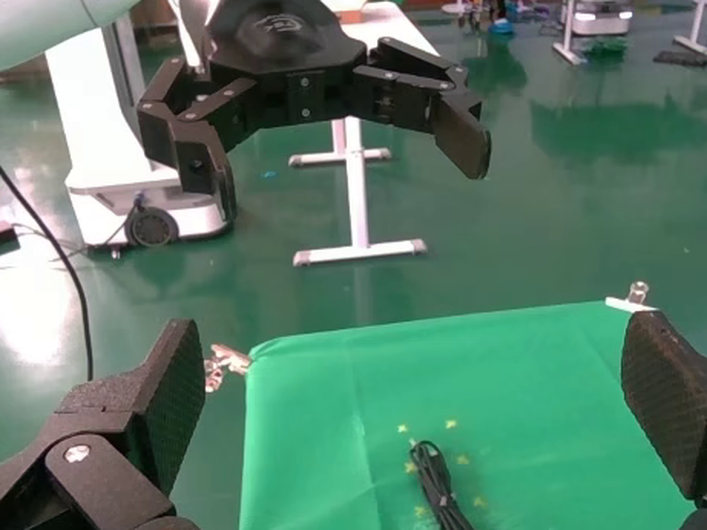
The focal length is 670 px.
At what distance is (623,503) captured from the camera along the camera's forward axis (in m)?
0.658

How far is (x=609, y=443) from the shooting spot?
722 mm

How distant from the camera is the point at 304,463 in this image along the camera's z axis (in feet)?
2.297

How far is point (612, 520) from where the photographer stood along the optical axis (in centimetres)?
64.1

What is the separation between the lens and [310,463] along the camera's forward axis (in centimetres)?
70.0

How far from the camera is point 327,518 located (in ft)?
2.095

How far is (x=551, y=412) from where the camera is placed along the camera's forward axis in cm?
76.6
